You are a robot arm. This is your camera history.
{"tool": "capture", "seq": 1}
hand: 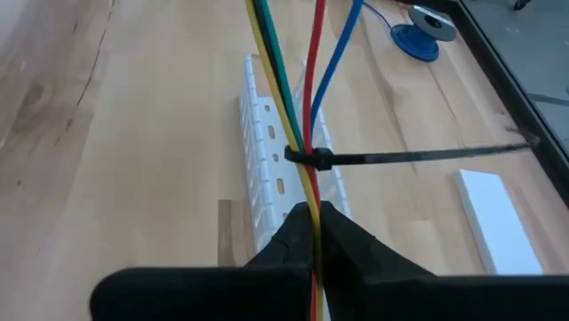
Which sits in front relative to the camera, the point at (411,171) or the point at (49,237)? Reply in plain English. From the camera's viewpoint, the closer of the point at (411,171) and the point at (49,237) is the point at (49,237).
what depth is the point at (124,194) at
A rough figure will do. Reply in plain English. The point at (124,194) lies at roughly 17 cm from the camera.
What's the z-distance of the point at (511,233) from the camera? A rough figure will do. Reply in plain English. The image puts the point at (511,233) at a depth of 24 cm.
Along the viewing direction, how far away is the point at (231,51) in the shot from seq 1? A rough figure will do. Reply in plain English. From where the picture was taken, the point at (231,51) in the shot from seq 1 is about 25 cm away.
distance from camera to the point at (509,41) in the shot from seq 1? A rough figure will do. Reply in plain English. The point at (509,41) in the shot from seq 1 sits 216 cm from the camera.
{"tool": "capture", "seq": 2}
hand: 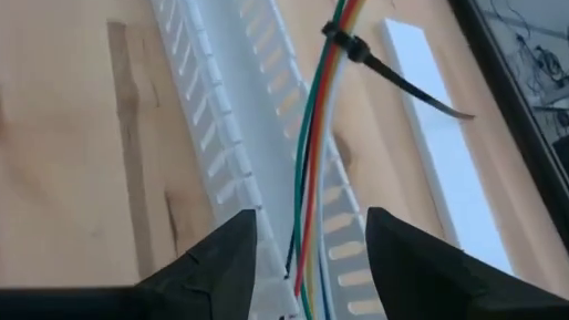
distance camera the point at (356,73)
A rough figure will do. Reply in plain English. The point at (356,73) is at a depth of 28 cm.
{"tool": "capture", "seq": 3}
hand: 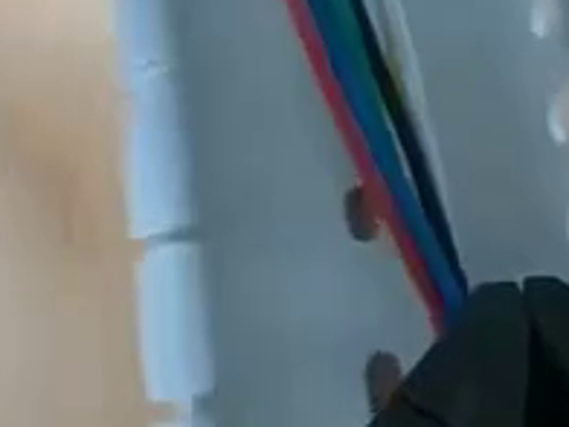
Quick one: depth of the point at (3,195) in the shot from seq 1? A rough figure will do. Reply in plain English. From the lens, the point at (3,195) in the shot from seq 1 is about 15 cm away.
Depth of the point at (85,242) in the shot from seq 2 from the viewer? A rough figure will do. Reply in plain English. The depth of the point at (85,242) in the shot from seq 2 is 15 cm.
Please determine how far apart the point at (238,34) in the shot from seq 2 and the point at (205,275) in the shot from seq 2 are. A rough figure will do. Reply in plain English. As the crow flies, the point at (238,34) in the shot from seq 2 to the point at (205,275) in the shot from seq 2 is 20 cm.
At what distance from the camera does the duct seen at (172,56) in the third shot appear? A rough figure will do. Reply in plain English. Along the camera's viewing axis, the duct seen at (172,56) in the third shot is 12 cm out.
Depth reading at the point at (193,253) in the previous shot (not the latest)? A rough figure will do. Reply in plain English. The z-distance from the camera to the point at (193,253) in the previous shot (not the latest) is 7 cm.
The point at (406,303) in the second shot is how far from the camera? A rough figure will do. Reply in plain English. The estimated depth of the point at (406,303) in the second shot from the camera is 8 cm.
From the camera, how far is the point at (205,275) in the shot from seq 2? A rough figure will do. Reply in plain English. From the lens, the point at (205,275) in the shot from seq 2 is about 6 cm away.
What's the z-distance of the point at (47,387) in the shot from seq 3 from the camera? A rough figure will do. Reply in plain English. Measured from the camera, the point at (47,387) in the shot from seq 3 is 12 cm away.
